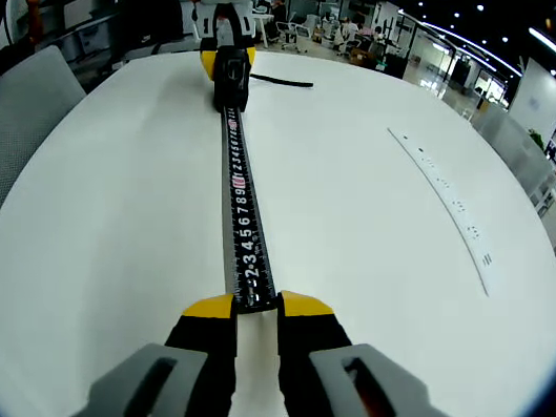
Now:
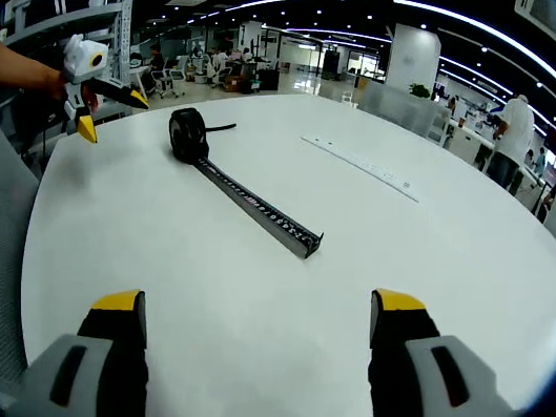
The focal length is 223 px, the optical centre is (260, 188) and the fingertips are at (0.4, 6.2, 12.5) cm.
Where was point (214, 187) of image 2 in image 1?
[220, 146]
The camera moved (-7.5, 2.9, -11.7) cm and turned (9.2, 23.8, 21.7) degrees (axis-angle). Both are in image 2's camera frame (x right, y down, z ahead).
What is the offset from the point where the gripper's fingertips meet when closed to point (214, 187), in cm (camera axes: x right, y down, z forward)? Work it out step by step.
Match in image 1: (220, 146)
Lens distortion: small
With the camera's turn undone = (220, 146) rotated by (-9.2, -23.8, -21.7) degrees = (104, 218)
Parallax in x = 104 - 214 = -110 px
Pixels from centre = 104 - 260 = -156 px
Depth = (focal length × move right - pixels from centre × move ahead) / parallax = (223 × (-7.5) - (-156) × (-11.7)) / (-110) = (-1672.5 - 1825.2) / (-110) = -3497.7 / (-110) = 31.8 cm
Right of the camera = (x - centre x) × depth / focal length = (214 - 260) × 31.8 / 223 = -6.6 cm
Down from the camera = (y - centre y) × depth / focal length = (187 - 188) × 31.8 / 223 = -0.1 cm
Offset = (right, down, depth) - fingertips = (-6.6, -0.1, 31.8) - (0.4, 6.2, 12.5) = (-7.0, -6.3, 19.3) cm
Between the fingers? no
